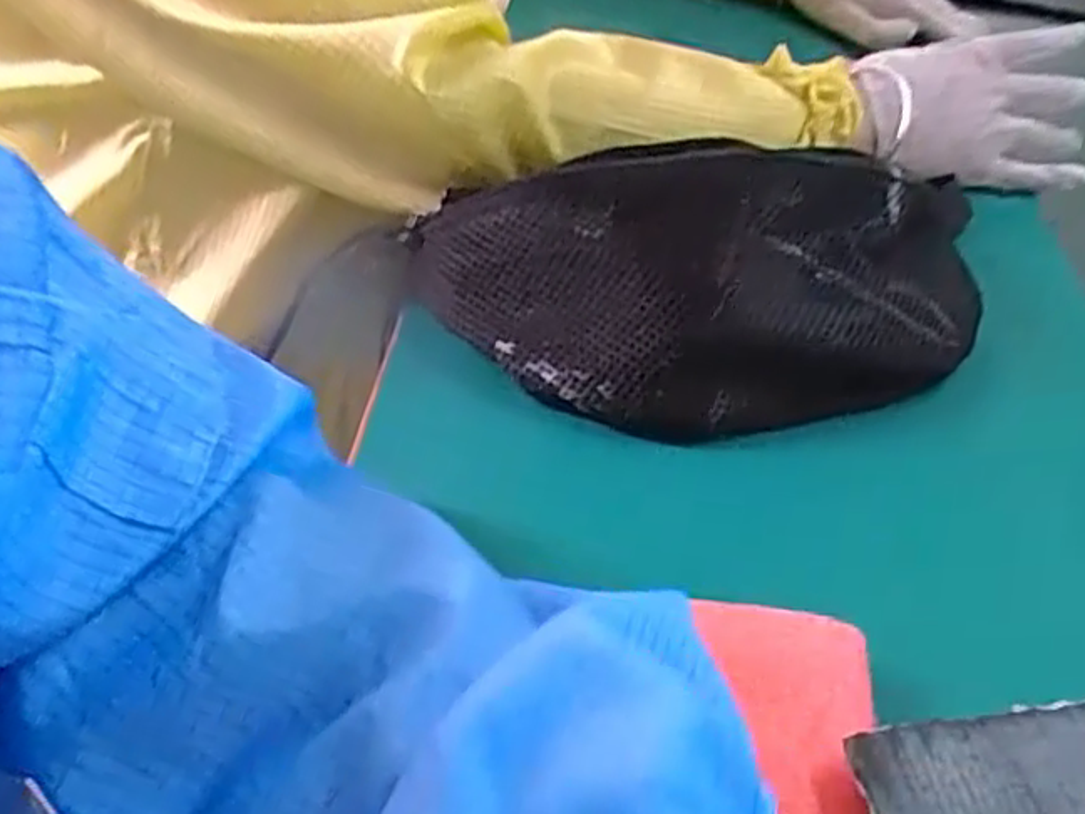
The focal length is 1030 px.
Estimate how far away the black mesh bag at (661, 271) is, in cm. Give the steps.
Edges: (412, 267), (971, 216)
Actual size ≈ 24.4 cm
Apparent size = √((971 - 412)² + (267 - 216)²) = 561 px
Distance from the camera = focal length × actual size / apparent size = 1030 × 24.4 / 561 = 44.8 cm
